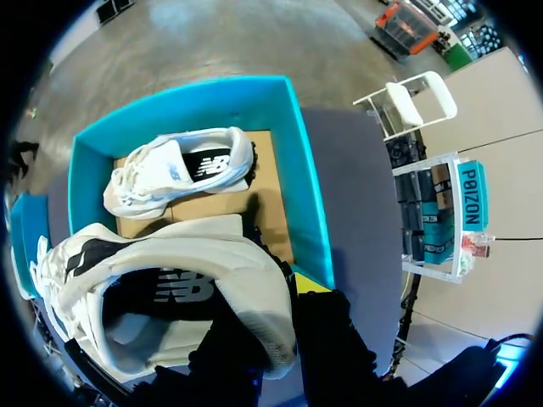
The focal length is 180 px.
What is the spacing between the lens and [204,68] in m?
1.038

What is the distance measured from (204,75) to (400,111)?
5.017 feet

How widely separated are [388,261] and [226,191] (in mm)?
425

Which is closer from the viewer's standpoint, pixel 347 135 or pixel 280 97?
pixel 280 97

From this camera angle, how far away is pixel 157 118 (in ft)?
0.646

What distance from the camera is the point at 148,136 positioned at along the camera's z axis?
0.749 ft

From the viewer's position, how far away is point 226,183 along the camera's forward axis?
0.773 ft

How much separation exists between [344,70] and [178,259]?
6.819ft

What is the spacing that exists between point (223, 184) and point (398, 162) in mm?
1427

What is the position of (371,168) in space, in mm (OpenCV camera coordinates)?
(218, -100, 397)

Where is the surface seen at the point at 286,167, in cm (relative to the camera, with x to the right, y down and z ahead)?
(0.5, -6.5, 27.9)

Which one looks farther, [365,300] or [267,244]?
[365,300]

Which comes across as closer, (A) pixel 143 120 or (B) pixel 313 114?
(A) pixel 143 120

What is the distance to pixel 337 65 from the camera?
136.2cm

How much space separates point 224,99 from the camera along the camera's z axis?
0.215 m

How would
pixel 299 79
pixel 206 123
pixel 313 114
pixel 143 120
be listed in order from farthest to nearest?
pixel 299 79 > pixel 313 114 > pixel 206 123 > pixel 143 120

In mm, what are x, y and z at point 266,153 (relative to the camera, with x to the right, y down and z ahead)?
(-31, -105, 328)

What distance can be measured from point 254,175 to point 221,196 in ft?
0.227

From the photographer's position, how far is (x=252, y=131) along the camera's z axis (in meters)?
0.322

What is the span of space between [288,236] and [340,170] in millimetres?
184

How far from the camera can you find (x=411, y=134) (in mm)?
1120

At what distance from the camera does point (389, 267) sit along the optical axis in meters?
0.401

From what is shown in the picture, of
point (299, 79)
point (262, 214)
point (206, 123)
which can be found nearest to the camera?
point (206, 123)
